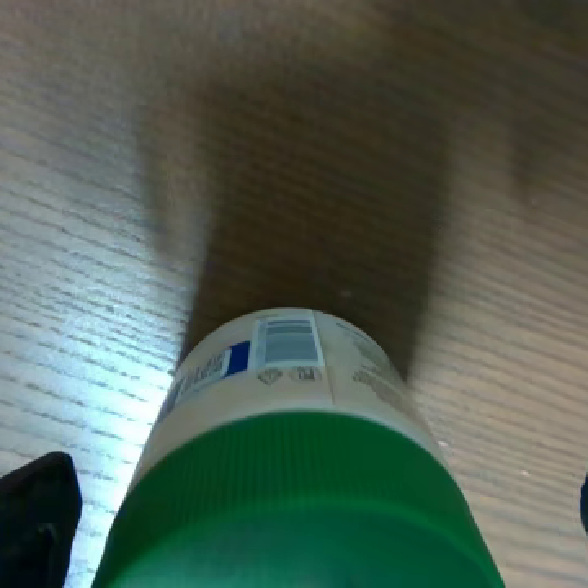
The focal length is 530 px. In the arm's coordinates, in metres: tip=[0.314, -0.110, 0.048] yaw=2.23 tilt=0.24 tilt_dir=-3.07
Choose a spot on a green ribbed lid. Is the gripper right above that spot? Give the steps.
Green ribbed lid: pixel (299, 498)
Spot straight below the gripper: (295, 359)
Error right in the image ≈ -0.007 m
Error up in the image ≈ 0.013 m (as if seen from straight overhead; perspective puts the point's pixel below the landing spot)
Image right, in the arm's axes = (cos(yaw), sin(yaw)) = (cos(2.23), sin(2.23)) = (-0.612, 0.790)
Image up, in the arm's axes = (-sin(yaw), cos(yaw)) = (-0.790, -0.612)
Move = error right × image right + error up × image up = -0.007 × (-0.612, 0.790) + 0.013 × (-0.790, -0.612) = (-0.006, -0.013) m
Goal = tip + move = (0.314, -0.110) + (-0.006, -0.013) = (0.308, -0.123) m
Length of the move = √((-0.006)² + (-0.013)²) = 0.014 m
Lined up (within 0.02 m)? 0.014 < 0.02, so yes
